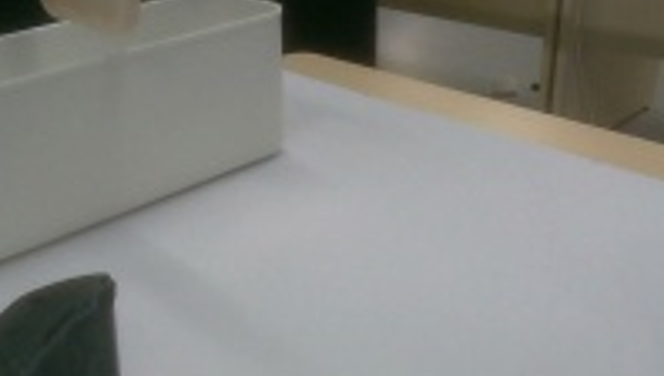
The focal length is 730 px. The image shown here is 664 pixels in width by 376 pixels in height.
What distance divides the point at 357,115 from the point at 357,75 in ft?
0.471

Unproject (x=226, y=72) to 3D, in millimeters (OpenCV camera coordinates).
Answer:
(-63, -67, 441)

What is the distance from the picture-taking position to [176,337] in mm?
324

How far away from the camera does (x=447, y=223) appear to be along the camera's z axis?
1.323ft

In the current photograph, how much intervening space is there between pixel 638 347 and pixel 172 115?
0.276m

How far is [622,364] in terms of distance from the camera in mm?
293

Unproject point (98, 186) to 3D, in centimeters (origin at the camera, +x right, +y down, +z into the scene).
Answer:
(-13.1, 0.0, 41.0)

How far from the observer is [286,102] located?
0.586 meters

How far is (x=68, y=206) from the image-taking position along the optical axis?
1.318 ft

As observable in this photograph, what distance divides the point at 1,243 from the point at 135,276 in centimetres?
7.7

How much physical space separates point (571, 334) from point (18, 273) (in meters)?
0.279

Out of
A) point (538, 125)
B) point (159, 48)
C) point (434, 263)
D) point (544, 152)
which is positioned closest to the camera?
point (434, 263)

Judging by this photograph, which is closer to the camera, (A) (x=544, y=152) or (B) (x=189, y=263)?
(B) (x=189, y=263)

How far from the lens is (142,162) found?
42.3 cm

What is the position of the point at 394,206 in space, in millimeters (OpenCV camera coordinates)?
(36, 12, 423)

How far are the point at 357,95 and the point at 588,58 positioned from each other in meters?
1.450

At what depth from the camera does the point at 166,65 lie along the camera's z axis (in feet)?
1.356

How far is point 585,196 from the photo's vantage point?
1.379 feet

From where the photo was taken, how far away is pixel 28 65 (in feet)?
1.484

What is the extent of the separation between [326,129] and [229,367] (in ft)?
0.865

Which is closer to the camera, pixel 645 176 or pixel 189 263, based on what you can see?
pixel 189 263

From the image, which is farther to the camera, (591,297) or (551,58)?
(551,58)

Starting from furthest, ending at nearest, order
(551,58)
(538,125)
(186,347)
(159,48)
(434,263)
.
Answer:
(551,58) → (538,125) → (159,48) → (434,263) → (186,347)
